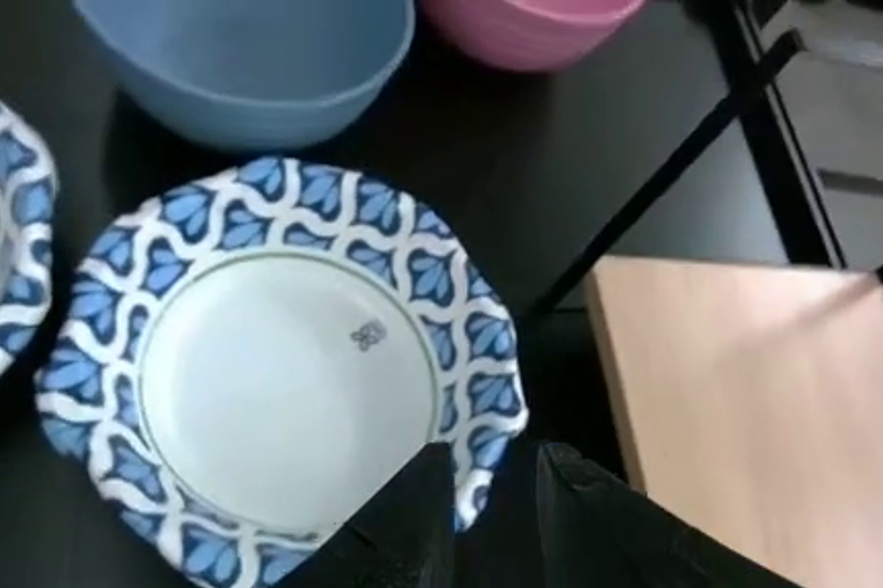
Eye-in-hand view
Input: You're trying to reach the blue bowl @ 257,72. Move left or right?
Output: left
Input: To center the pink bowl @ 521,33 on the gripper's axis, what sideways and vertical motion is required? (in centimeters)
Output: right 3.0 cm, up 9.9 cm
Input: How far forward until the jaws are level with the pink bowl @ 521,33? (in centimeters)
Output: 30.9 cm
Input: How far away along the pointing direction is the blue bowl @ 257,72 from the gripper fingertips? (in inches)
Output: 11.3 in
